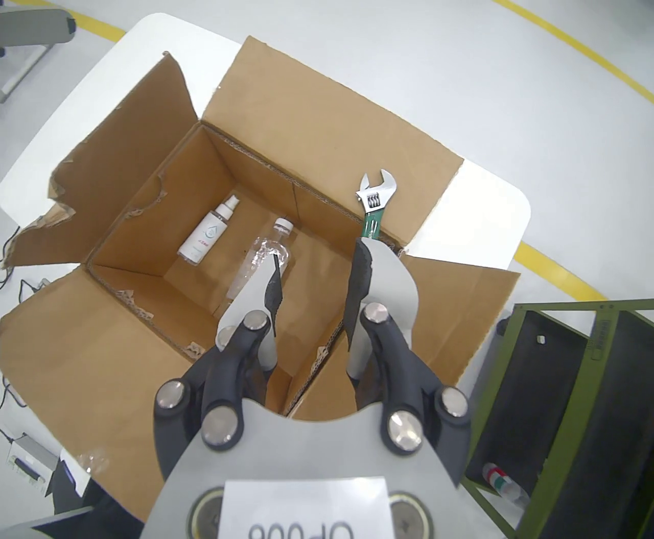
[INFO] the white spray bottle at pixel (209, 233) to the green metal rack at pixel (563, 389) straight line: 129.9 cm.
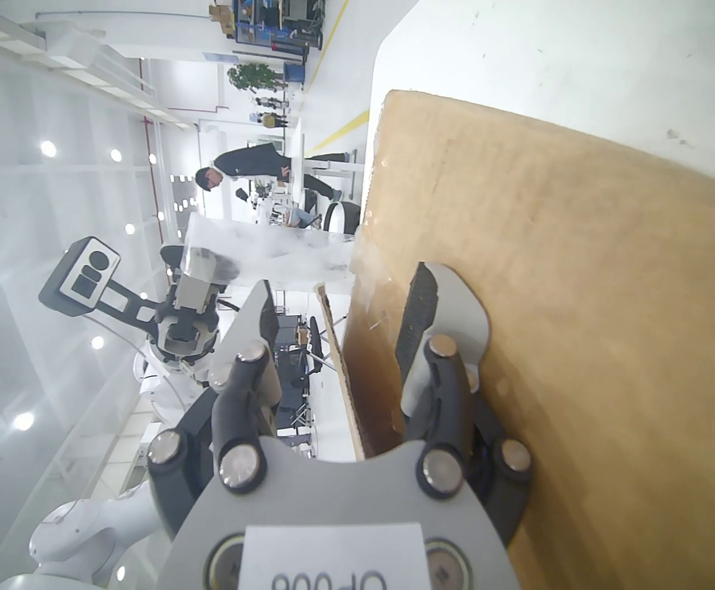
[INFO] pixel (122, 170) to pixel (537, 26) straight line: 711.0 cm.
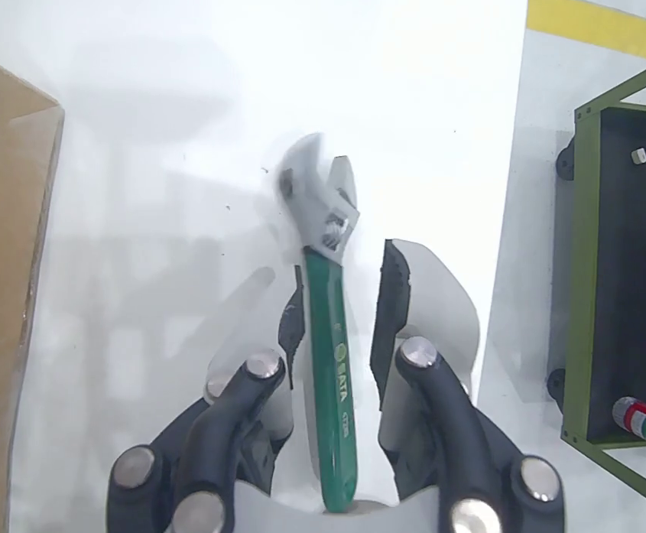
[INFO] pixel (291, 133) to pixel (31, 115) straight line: 10.7 cm.
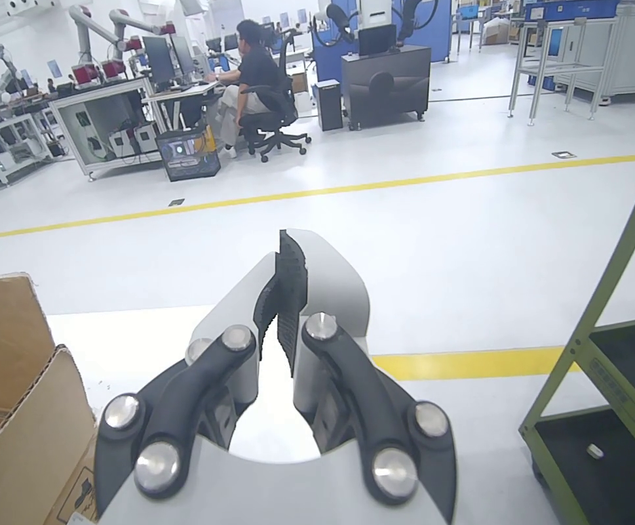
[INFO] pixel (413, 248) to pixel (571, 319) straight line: 69.0 cm.
